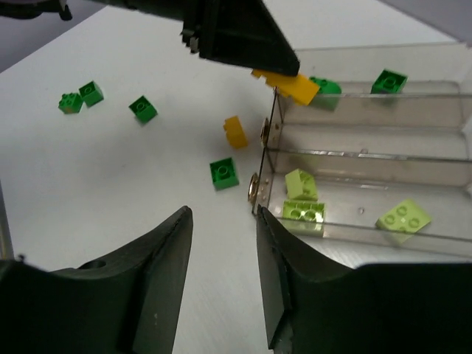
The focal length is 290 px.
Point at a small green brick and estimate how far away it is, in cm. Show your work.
Position in the image: (143, 110)
Opposite edges: (136, 101), (151, 119)
Size in pixels = sqrt((151 - 136)^2 + (119 - 101)^2) = 23 px
Physical size: about 4.0 cm
Distance = focal length * physical size / size in pixels = 290 * 4.0 / 23 = 50.4 cm
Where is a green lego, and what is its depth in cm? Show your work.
Position in the image: (223, 171)
Opposite edges: (220, 160), (227, 187)
Size in pixels = sqrt((227 - 220)^2 + (187 - 160)^2) = 28 px
Physical size: about 3.8 cm
Distance = focal length * physical size / size in pixels = 290 * 3.8 / 28 = 39.4 cm
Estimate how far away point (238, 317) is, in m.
0.315
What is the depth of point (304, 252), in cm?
8.7
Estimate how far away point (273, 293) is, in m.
0.082
